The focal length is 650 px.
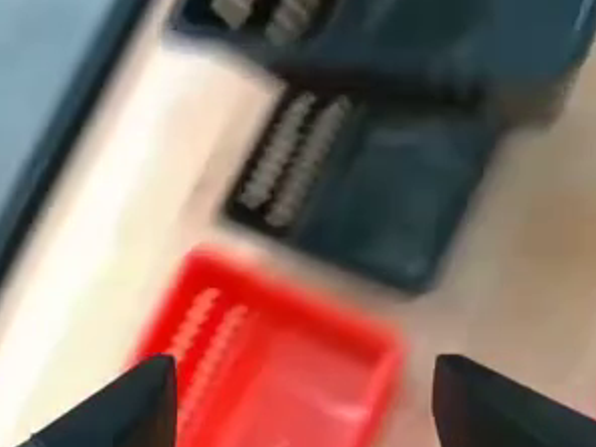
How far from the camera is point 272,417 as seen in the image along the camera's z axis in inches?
12.88

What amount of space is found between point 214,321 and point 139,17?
263mm

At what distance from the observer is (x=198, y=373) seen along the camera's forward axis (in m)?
0.336

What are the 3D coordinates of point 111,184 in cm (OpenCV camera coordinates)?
(-12.6, -2.6, 43.5)

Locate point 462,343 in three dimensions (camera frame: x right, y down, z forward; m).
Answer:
(0.076, 0.057, 0.310)

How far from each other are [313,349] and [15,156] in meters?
1.652

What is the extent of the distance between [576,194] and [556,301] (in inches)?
2.06

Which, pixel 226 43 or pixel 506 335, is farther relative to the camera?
pixel 506 335

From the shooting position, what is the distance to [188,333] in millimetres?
322

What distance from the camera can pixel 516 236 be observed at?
0.319 metres

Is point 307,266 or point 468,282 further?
point 307,266

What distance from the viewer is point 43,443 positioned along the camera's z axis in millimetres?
68

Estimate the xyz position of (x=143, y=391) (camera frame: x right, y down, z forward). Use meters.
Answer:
(-0.021, 0.023, 0.085)

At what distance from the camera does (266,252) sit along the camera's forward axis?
1.206ft

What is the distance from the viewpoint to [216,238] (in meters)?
0.386

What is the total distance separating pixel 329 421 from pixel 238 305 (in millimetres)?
75

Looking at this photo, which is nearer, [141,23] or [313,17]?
[313,17]

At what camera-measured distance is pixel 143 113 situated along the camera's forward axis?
1.467 feet

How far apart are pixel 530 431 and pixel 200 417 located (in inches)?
11.19

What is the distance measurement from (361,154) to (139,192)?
15.0 centimetres

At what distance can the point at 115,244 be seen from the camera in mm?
414

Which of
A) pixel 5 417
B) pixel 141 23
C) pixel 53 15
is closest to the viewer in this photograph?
pixel 5 417

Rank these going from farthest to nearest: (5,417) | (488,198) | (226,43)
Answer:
(5,417)
(488,198)
(226,43)
